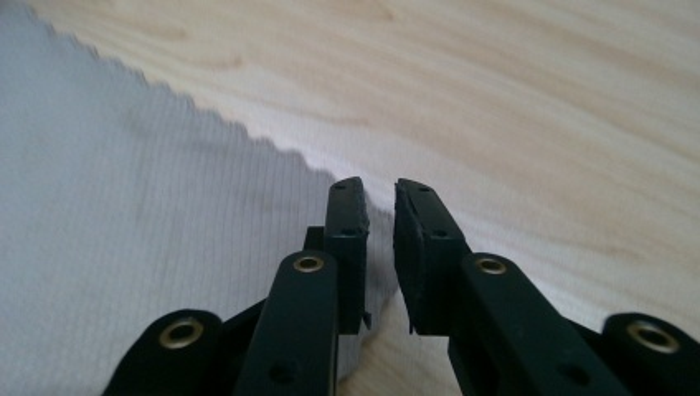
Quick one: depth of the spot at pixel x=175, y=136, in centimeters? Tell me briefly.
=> That's 14.6 centimeters.
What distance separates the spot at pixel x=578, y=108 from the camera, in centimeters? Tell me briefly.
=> It's roughly 15.7 centimeters from the lens.
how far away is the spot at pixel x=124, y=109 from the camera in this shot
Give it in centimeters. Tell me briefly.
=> Estimated at 15.1 centimeters.
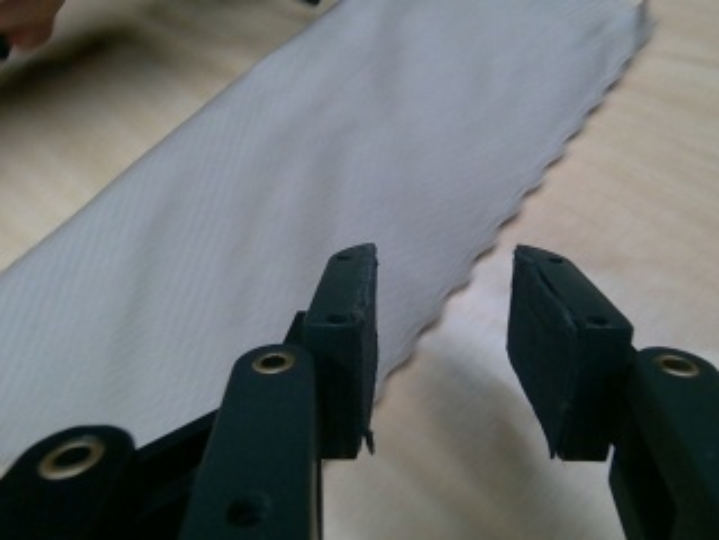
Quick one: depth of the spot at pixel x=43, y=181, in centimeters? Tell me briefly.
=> That's 19.7 centimeters.
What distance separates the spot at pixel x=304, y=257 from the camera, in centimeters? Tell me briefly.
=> It's roughly 15.4 centimeters from the lens.
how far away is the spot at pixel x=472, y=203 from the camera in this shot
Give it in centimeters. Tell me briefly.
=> Estimated at 15.2 centimeters.
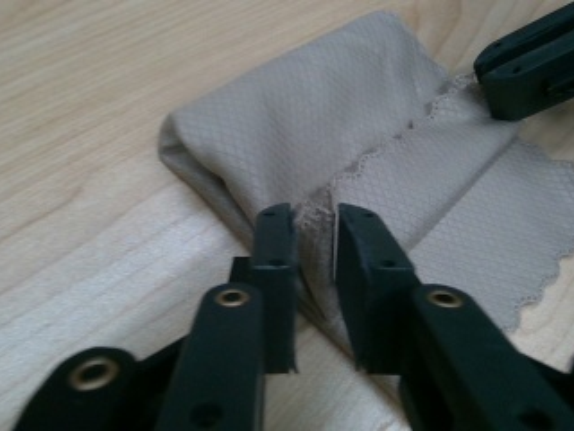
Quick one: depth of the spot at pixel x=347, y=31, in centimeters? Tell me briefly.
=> That's 16.5 centimeters.
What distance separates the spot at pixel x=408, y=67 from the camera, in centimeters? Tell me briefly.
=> It's roughly 17.2 centimeters from the lens.
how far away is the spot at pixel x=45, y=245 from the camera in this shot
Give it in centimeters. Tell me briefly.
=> Estimated at 11.4 centimeters.
